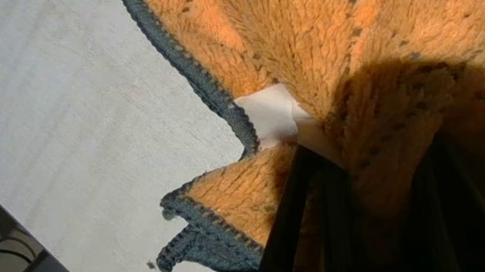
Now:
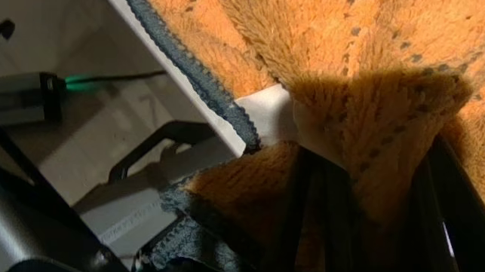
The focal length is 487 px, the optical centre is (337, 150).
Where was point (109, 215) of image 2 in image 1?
hidden
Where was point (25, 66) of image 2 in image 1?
out of view
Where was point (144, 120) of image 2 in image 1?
hidden
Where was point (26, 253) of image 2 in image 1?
out of view
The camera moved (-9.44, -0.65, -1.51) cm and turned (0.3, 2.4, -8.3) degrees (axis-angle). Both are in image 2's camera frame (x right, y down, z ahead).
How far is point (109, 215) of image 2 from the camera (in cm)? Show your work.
Same point in image 1: hidden, so can't triangulate
Depth by eye ≈ 75.1 cm
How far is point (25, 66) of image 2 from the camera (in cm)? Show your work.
Same point in image 1: out of view, so can't triangulate
Depth by eye ≈ 102.4 cm
